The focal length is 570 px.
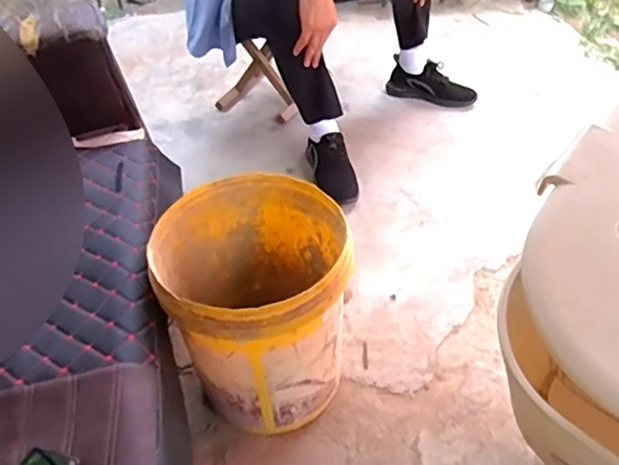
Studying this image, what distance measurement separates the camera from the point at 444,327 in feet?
3.739

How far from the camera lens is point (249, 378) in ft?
2.888

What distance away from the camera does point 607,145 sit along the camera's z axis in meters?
0.376

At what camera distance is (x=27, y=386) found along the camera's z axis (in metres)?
0.741

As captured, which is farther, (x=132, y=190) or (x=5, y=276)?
(x=5, y=276)

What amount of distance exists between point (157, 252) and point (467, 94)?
1209 mm

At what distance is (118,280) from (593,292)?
2.321ft

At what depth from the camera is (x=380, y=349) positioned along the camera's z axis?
3.675 feet

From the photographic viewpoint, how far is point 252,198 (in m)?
0.995

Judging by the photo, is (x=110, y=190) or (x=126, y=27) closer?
(x=110, y=190)

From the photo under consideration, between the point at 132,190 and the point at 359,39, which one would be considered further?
the point at 359,39

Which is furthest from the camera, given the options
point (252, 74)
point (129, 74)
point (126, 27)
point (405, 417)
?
point (126, 27)

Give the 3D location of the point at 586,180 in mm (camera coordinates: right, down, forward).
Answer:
(178, -34, 363)

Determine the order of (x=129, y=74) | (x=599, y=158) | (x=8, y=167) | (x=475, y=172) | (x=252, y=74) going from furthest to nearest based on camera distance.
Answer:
(x=129, y=74)
(x=252, y=74)
(x=475, y=172)
(x=8, y=167)
(x=599, y=158)

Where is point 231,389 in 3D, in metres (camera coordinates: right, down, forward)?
(-0.126, 0.254, 0.915)

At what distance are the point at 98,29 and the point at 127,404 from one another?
75.1 centimetres

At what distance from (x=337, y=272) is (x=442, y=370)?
0.392m

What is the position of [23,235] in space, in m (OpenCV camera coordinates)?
(-0.763, 0.008, 1.512)

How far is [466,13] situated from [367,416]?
1.827 metres

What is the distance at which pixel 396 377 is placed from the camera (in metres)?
1.072

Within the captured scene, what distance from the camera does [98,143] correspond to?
1.146m

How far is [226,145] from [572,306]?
1476mm

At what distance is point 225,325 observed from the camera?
76.1cm
